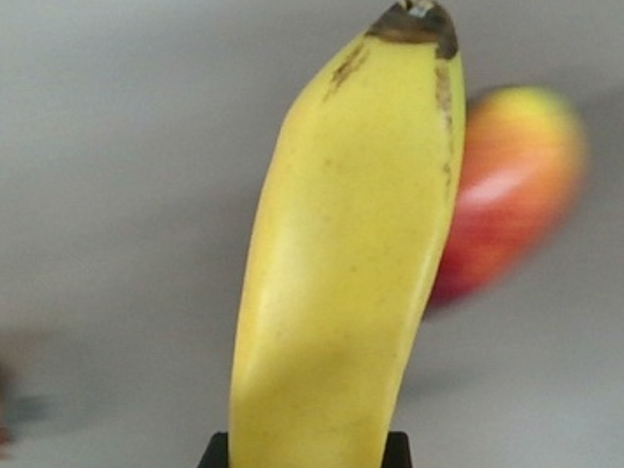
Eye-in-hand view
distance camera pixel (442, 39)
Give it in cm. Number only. 12.0
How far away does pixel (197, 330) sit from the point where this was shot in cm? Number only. 36.8
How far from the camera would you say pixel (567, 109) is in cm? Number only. 32.1
